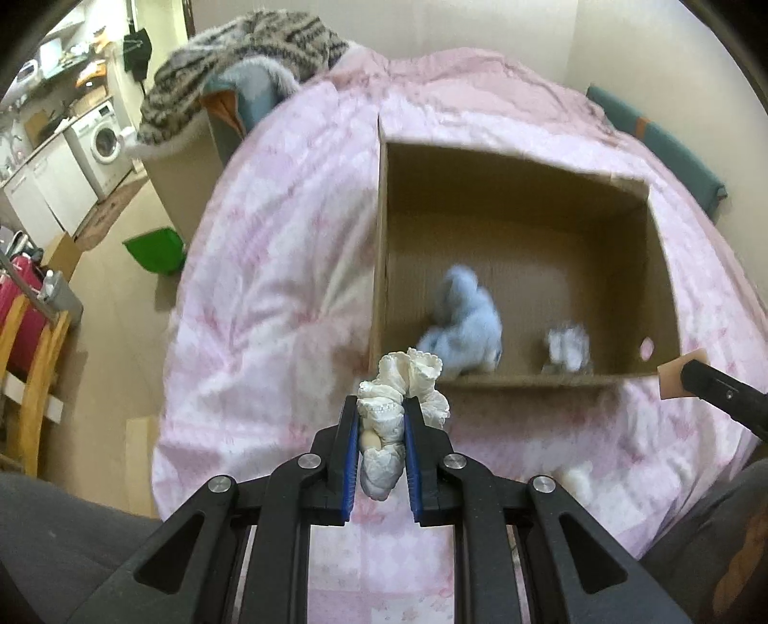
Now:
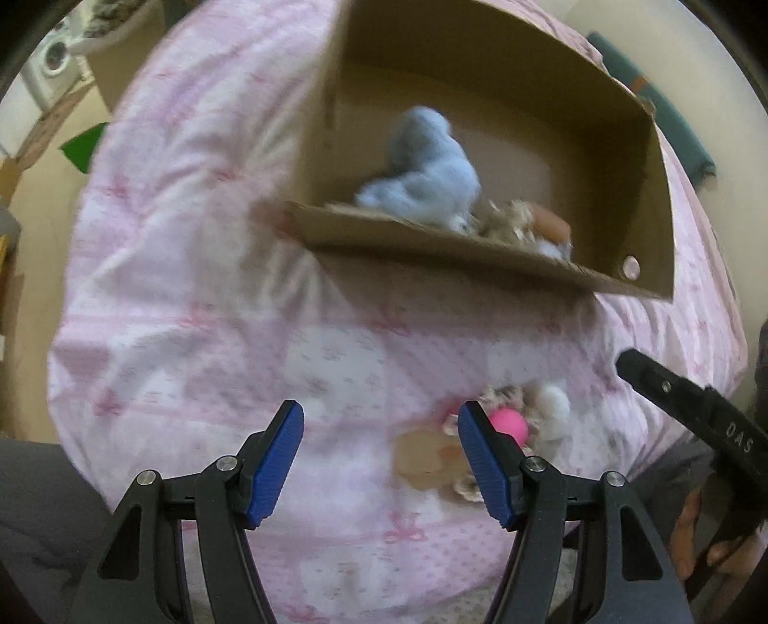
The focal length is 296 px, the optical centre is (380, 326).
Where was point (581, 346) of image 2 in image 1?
[606, 429]
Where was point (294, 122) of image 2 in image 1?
[354, 268]
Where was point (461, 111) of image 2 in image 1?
[487, 244]
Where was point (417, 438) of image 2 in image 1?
hidden
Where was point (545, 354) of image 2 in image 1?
[572, 443]
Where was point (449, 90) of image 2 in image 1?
[476, 224]
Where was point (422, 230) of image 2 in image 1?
[460, 382]
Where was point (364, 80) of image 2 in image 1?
[406, 228]
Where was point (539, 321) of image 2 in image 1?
[566, 417]
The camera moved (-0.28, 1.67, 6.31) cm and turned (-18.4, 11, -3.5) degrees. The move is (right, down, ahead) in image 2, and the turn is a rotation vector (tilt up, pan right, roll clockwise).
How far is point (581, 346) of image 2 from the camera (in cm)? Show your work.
In image 1: (606, 429)
Lens distortion: too large to triangulate
Depth ≈ 21.0 cm
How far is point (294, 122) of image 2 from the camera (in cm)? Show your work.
In image 1: (354, 268)
Lens distortion: too large to triangulate
Depth ≈ 20.0 cm
